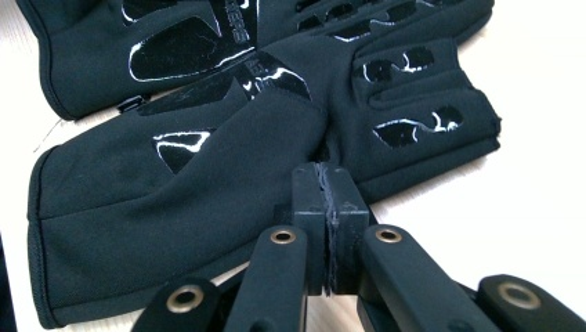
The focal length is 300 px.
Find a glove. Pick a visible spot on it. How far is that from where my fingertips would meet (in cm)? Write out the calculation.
Where the fingertips would meet: at (316, 183), depth ≈ 11.2 cm
Glove: at (158, 190), depth ≈ 12.5 cm
Ahead = object depth − fingertip depth = 12.5 − 11.2 = 1.3 cm
Right of the fingertips ≈ -6.5 cm
Down from the fingertips ≈ 0.4 cm
Straight-line distance = √(ahead² + right² + down²) = √(1.3² + (-6.5)² + 0.4²) = 6.6 cm
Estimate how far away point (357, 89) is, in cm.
15.5
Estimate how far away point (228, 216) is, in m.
0.119
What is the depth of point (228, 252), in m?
0.117
